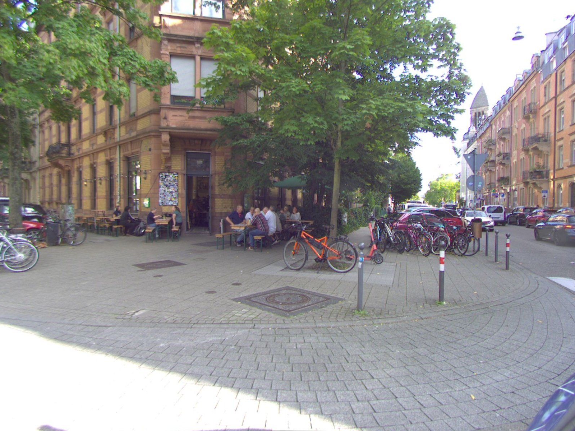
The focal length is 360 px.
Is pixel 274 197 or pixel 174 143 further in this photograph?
pixel 274 197

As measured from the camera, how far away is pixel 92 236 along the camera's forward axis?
15.3 metres

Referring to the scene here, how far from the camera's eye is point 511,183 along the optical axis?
49.7 metres

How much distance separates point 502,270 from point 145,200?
13.9 meters

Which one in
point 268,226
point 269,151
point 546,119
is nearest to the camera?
point 268,226

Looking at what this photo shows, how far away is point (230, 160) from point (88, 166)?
12.6m

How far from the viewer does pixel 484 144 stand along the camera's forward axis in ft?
232

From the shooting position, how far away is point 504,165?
179 ft

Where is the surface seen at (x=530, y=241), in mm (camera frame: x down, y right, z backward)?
(1184, 11408, -16935)

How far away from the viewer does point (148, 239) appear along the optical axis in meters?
14.1

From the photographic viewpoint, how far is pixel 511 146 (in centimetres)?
5095

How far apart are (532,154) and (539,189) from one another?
4.58 metres

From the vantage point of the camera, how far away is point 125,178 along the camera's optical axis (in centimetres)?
1787

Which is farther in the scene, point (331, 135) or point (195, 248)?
point (195, 248)

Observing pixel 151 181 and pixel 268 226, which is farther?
pixel 151 181

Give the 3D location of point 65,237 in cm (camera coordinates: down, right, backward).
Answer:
(73, -764, -1222)

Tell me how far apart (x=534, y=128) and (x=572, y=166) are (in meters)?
12.1

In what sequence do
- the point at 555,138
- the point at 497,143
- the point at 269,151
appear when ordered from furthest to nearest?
the point at 497,143, the point at 555,138, the point at 269,151

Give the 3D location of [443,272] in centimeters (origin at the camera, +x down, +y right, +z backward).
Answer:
(125, 354, -815)

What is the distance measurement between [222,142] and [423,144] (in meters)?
8.60

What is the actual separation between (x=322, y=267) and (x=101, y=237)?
10868mm

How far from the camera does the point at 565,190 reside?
33.0 meters

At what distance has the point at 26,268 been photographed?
25.9 ft
